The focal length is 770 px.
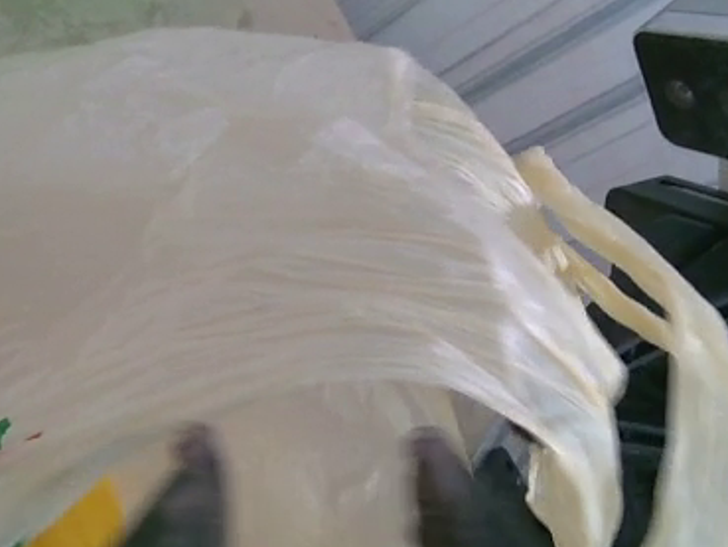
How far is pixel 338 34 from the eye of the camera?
706mm

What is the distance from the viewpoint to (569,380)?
5.05 inches

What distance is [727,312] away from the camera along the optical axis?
205mm

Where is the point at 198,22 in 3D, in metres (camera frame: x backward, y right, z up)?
(-0.545, -0.122, 0.184)

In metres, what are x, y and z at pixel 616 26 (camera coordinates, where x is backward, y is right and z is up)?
(-0.692, 0.227, 0.222)

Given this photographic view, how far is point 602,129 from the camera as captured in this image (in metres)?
0.73

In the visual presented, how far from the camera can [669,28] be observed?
205 mm

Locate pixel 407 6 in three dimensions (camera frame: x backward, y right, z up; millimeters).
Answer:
(-763, 44, 269)

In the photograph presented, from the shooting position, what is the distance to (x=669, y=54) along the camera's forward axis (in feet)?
0.68

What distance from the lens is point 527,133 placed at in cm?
75.9

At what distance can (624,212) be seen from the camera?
0.833 ft

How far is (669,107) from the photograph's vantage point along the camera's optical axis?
0.22 metres
